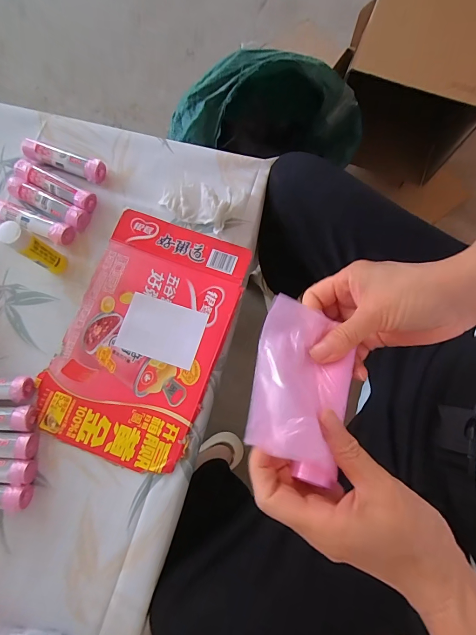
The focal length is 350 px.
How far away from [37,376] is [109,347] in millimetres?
100

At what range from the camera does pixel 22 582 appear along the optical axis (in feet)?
1.299

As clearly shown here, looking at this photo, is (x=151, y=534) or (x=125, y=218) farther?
(x=125, y=218)

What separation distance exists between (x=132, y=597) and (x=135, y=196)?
0.507 m

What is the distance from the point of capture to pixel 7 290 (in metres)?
0.475

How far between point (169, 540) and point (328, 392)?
1.019ft

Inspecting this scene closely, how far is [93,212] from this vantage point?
496 mm

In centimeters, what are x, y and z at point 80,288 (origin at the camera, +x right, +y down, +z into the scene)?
(-21.6, -4.0, 47.6)

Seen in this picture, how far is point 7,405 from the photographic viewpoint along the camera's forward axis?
0.431 metres

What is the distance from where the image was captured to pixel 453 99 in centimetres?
65.2

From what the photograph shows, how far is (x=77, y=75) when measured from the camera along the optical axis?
1003 mm

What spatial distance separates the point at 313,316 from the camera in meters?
0.262

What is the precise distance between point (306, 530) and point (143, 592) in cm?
31.2

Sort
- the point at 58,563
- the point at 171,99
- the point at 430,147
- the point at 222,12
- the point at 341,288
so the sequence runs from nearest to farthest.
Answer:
1. the point at 341,288
2. the point at 58,563
3. the point at 430,147
4. the point at 171,99
5. the point at 222,12

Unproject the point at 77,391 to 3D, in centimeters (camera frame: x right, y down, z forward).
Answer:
(-20.6, 9.6, 44.5)

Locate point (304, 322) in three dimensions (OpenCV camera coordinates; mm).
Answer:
(50, 4, 261)

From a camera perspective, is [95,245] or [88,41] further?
[88,41]

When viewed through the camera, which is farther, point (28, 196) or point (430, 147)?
point (430, 147)

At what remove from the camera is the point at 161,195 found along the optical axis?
0.502 m

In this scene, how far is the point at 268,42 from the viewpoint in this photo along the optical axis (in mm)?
1042

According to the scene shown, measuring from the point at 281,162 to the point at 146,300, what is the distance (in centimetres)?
27.1

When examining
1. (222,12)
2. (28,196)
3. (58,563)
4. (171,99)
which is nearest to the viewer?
(58,563)

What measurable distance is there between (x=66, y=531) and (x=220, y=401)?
481 mm
